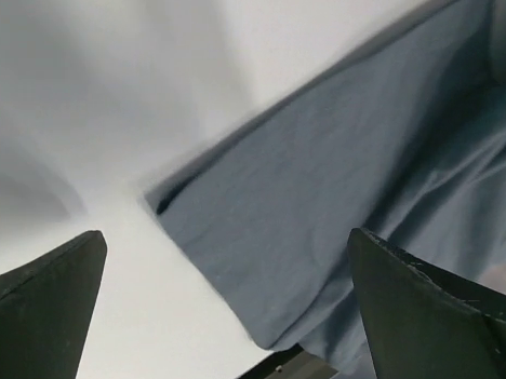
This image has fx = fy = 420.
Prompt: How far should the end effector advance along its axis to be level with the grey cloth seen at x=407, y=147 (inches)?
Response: 3.8 in

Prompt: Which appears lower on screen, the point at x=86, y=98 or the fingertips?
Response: The fingertips

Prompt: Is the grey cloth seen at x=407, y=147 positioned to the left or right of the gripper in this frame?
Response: Right

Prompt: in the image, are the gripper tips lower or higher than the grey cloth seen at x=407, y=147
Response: Lower

